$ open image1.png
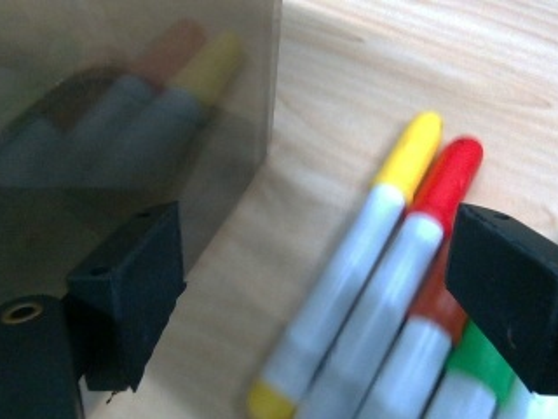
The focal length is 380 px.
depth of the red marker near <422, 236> 0.133 metres.
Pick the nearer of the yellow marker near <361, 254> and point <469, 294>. Point <469, 294>.
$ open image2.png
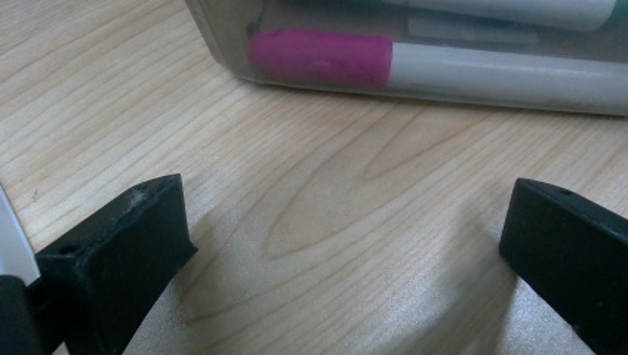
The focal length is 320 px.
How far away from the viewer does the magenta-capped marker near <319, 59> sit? 0.105 metres.
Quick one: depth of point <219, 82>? 0.124 metres.
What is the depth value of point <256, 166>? 0.110 metres.
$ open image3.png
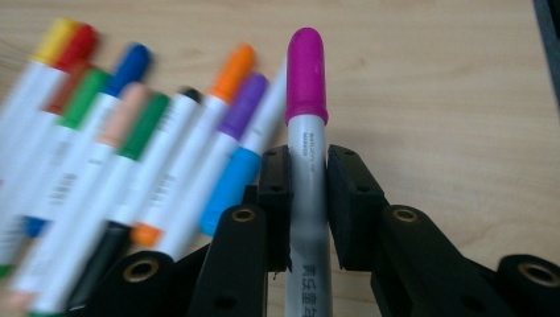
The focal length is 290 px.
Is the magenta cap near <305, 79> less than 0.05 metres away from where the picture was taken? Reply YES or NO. NO.
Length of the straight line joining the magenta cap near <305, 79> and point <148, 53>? 0.145 metres.
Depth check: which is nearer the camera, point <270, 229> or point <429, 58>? Point <270, 229>.
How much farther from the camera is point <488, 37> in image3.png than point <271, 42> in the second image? 0.084 metres.
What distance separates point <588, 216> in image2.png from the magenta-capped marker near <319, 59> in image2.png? 0.082 metres.
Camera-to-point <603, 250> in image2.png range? 0.061 metres.
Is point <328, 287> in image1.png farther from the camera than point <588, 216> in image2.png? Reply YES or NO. YES.
